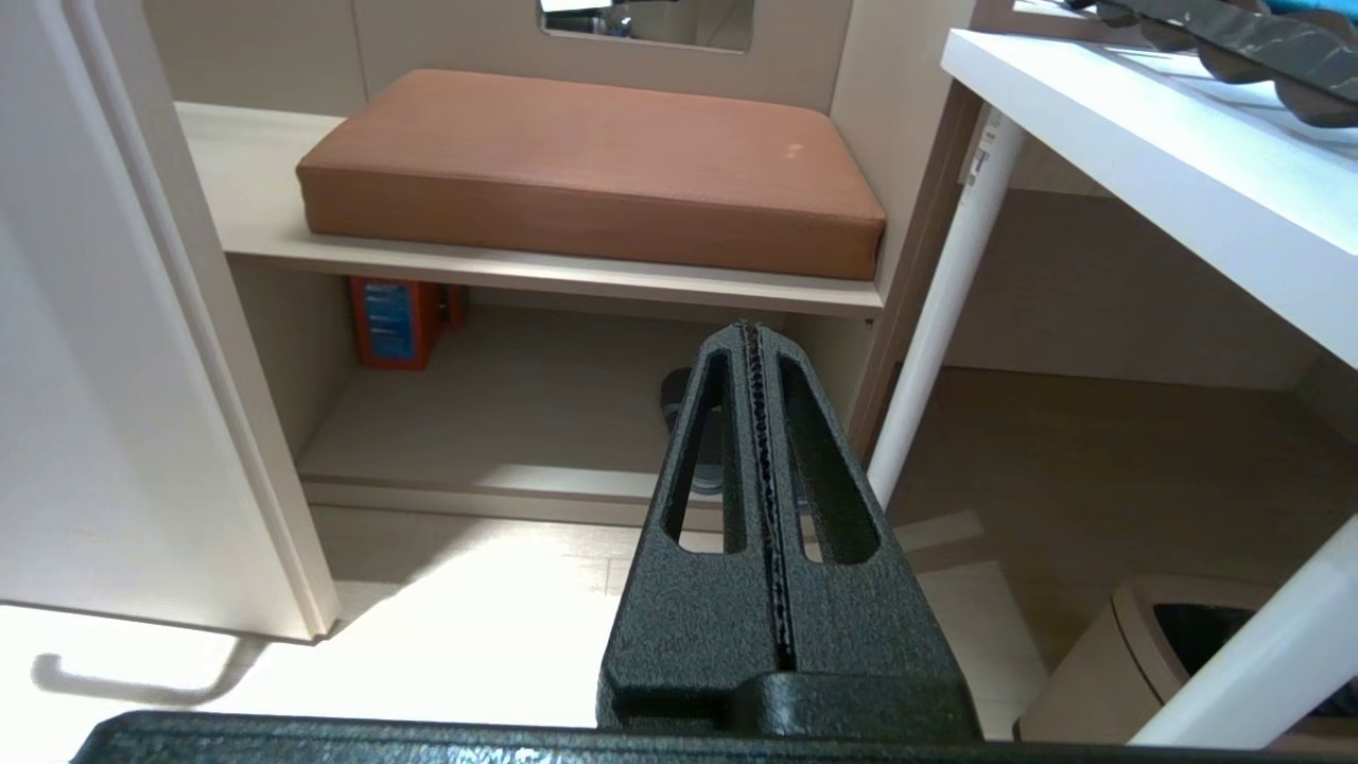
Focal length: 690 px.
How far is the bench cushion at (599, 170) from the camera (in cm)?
81.6
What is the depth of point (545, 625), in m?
0.911
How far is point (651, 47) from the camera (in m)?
1.094
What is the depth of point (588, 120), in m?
0.953
